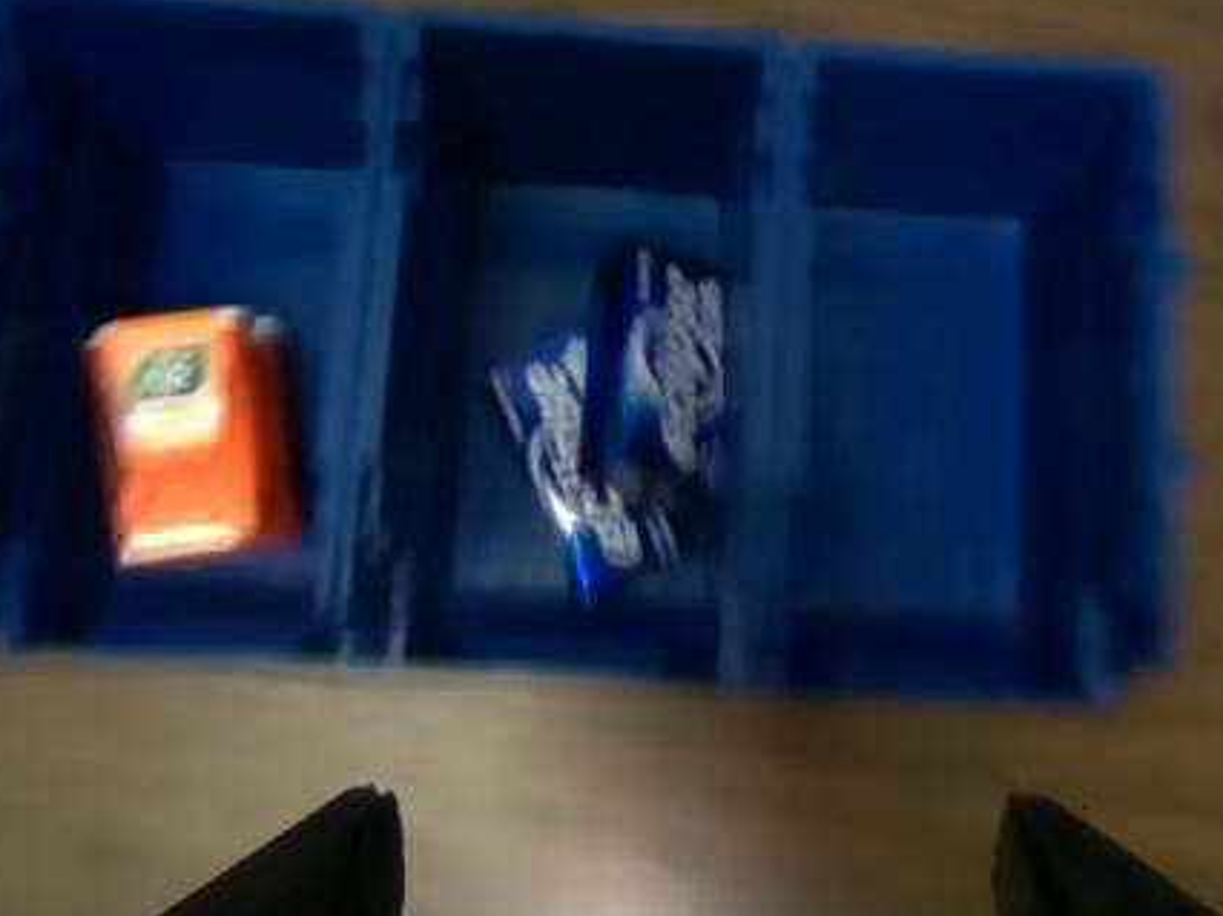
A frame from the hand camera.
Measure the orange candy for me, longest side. 6.4 cm
